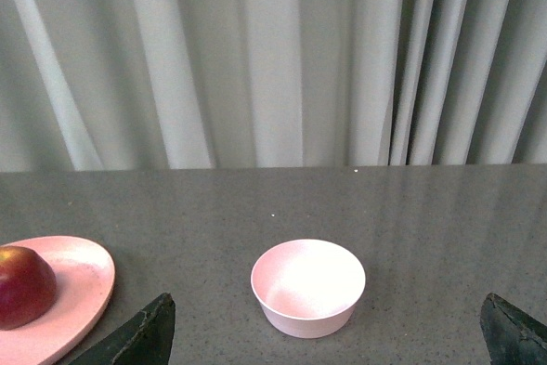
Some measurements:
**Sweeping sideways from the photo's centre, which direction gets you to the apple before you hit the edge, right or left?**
left

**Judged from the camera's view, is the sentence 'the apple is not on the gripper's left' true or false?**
false

